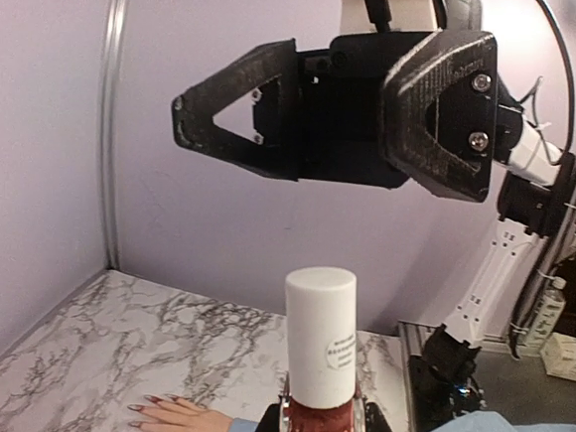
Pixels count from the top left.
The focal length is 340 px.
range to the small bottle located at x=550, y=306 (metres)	0.660
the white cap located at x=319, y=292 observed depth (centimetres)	6.6
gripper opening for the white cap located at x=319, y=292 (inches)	0.6
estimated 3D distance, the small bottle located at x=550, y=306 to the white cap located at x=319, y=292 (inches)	32.3
